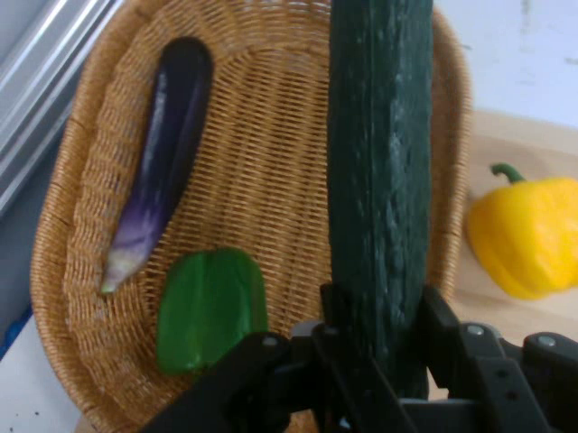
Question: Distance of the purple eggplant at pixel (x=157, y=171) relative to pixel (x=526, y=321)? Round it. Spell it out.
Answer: twenty-eight centimetres

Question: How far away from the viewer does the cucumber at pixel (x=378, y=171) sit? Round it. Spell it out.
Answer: fifteen centimetres

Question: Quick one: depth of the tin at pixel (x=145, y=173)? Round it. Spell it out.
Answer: not in frame

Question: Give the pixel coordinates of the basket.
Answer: (x=279, y=161)

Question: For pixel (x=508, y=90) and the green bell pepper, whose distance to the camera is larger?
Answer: pixel (x=508, y=90)

